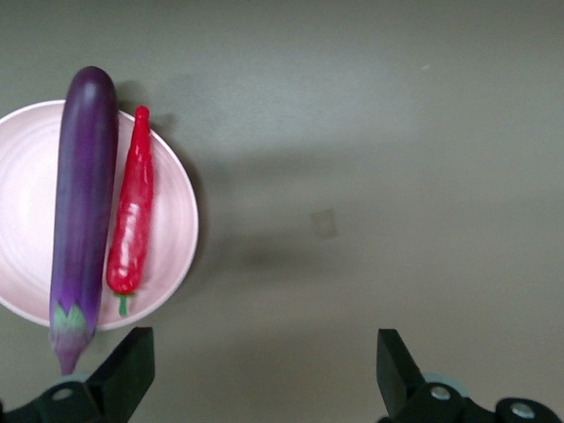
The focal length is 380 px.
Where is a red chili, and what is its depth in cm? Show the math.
Location: (133, 217)
Edge pixels: (120, 296), (151, 130)
Span in pixels = √((151 - 120)² + (296 - 130)²) = 169 px
Real span ≈ 14.4 cm
Depth = focal length · real span / span in pixels = 380 · 14.4 / 169 = 32.4 cm
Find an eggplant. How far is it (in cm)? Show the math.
Location: (81, 211)
Edge pixels: (69, 374), (94, 68)
Span in pixels = √((94 - 69)² + (374 - 68)²) = 307 px
Real span ≈ 24.7 cm
Depth = focal length · real span / span in pixels = 380 · 24.7 / 307 = 30.6 cm
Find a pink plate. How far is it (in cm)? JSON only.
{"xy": [18, 209], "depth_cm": 33.2}
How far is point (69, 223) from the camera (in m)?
0.289
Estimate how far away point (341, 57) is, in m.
0.339
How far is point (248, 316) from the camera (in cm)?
36.9
